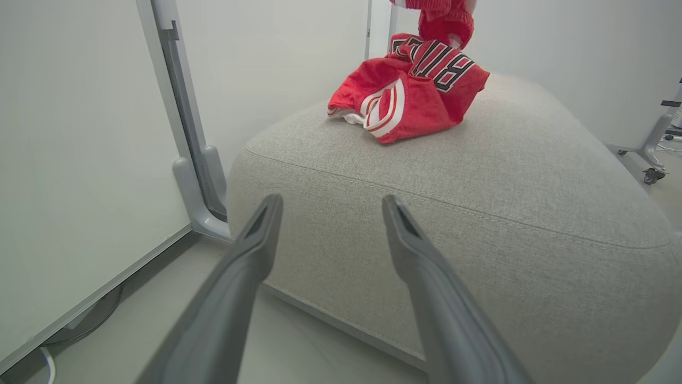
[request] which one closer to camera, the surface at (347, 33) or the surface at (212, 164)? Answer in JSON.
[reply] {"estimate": "surface at (212, 164)"}
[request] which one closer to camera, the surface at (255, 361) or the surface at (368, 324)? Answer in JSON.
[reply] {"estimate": "surface at (368, 324)"}
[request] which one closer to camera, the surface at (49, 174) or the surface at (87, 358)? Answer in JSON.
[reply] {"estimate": "surface at (49, 174)"}
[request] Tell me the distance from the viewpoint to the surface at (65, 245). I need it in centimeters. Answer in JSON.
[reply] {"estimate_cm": 40.4}
